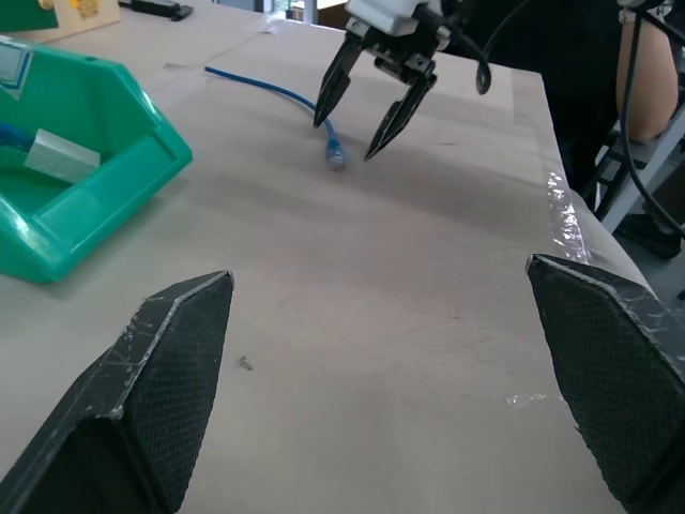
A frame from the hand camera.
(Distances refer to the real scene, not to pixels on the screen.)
**Please compute the straight-line distance between the spot at (x=607, y=290) and the spot at (x=256, y=118).**
0.360 meters

**Please compute the straight-line distance between the spot at (x=611, y=316) and the spot at (x=557, y=248).**
0.238 meters

**Please compute the straight-line distance between the spot at (x=72, y=175) and the spot at (x=348, y=172).**
0.187 meters

**Estimate how far from the lens the spot at (x=256, y=118) is.**
0.382 meters

**Check whether the distance from the camera to the spot at (x=611, y=316) exceeds 0.1 meters. Answer yes or no.**
no

